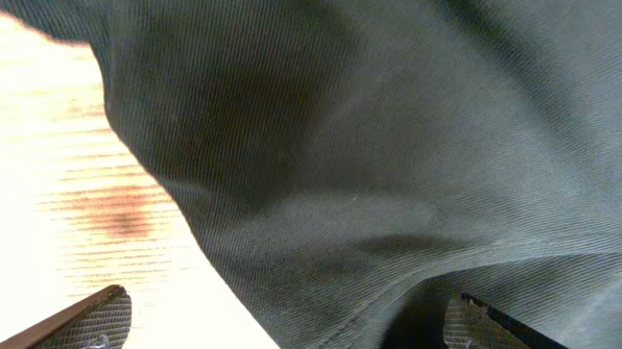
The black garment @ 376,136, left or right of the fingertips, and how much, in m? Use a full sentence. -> The off-center distance of the black garment @ 376,136 from the gripper centerline is 0.027 metres to the right.
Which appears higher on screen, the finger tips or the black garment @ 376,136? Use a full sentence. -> In the camera image, the black garment @ 376,136 appears higher than the finger tips.
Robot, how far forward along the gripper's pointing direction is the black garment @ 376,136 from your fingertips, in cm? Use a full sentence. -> The gripper's remaining advance to be level with the black garment @ 376,136 is 3.0 centimetres.
